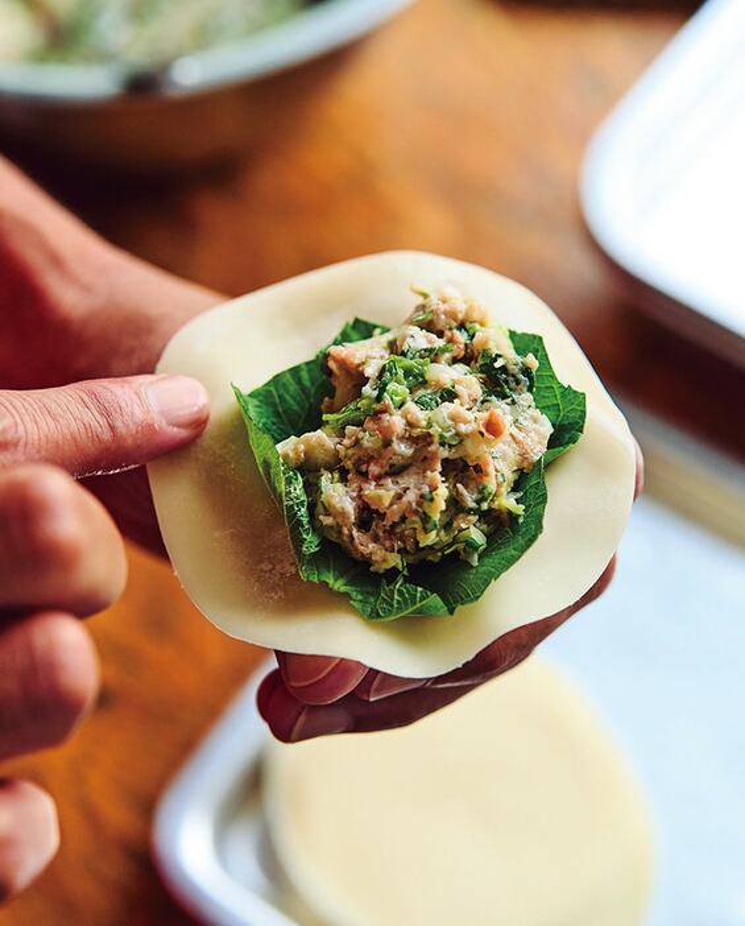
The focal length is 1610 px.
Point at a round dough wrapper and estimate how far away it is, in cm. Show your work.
Position in the image: (252, 525)
Edge pixels: (157, 462), (628, 505)
Size in pixels = sqrt((628 - 157)^2 + (505 - 462)^2) = 473 px
Actual size ≈ 9.1 cm
Depth = focal length * actual size / size in pixels = 1610 * 9.1 / 473 = 31.0 cm
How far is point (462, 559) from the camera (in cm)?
29.7
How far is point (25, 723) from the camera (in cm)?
25.3
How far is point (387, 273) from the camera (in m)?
0.332
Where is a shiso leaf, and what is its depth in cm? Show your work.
Position in the image: (421, 579)
Edge pixels: (257, 463), (542, 516)
Size in pixels = sqrt((542 - 257)^2 + (516 - 463)^2) = 290 px
Actual size ≈ 5.4 cm
Depth = focal length * actual size / size in pixels = 1610 * 5.4 / 290 = 30.0 cm
